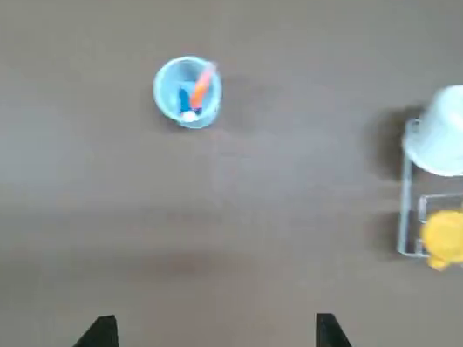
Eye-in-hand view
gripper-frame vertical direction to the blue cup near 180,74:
up
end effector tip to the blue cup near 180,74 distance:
432 millimeters
